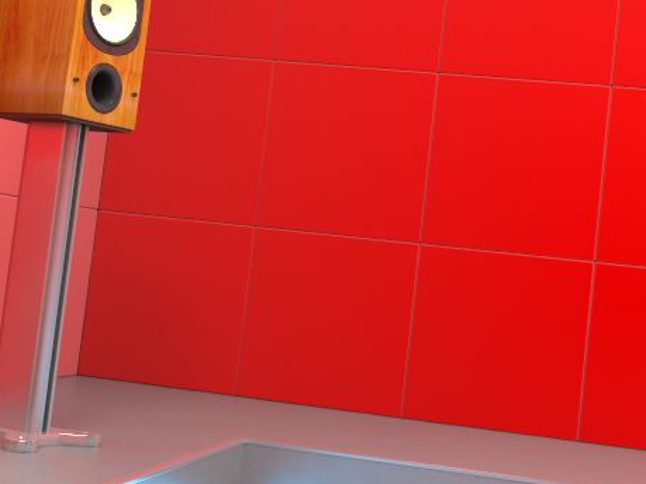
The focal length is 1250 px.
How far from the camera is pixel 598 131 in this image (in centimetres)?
348

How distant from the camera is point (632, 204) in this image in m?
3.45

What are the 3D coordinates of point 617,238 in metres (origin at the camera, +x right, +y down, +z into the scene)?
(0.82, -0.01, 3.45)

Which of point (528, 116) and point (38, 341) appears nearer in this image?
point (38, 341)

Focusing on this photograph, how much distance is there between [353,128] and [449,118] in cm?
28

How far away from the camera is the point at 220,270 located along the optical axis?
3737mm

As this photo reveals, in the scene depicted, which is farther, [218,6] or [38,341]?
[218,6]

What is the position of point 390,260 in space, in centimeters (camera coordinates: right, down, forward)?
(20, 5, 361)

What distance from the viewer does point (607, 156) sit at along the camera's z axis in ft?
11.4

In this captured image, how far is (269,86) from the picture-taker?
3.73 meters

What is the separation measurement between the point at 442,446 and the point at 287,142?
108cm

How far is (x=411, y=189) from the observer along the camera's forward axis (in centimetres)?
360

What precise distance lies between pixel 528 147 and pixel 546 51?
281 mm

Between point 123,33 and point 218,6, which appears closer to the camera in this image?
point 123,33

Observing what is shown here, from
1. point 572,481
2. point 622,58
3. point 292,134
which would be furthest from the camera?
point 292,134

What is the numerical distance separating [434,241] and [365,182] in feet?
0.88

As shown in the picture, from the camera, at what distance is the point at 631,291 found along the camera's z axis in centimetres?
344

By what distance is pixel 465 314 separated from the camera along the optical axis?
3549mm

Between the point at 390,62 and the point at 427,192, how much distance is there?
1.31 ft

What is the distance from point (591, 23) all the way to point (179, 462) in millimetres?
1803

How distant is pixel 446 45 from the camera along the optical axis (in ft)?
11.8

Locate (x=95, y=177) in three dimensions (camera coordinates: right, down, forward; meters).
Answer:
(-0.68, -0.19, 3.79)

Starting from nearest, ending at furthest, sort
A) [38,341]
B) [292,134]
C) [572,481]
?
[38,341] < [572,481] < [292,134]
